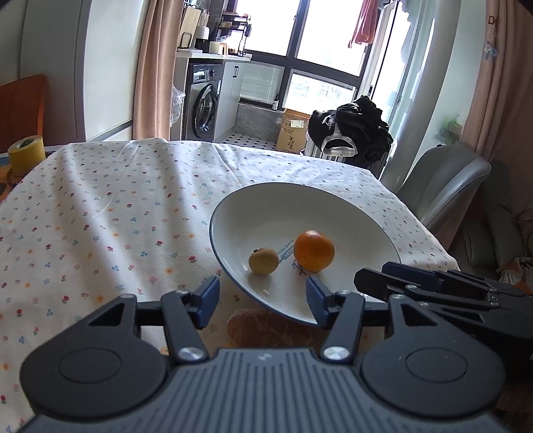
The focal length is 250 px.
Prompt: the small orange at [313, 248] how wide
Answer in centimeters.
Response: 4.3 centimeters

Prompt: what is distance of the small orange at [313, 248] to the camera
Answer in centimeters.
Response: 23.7 centimeters

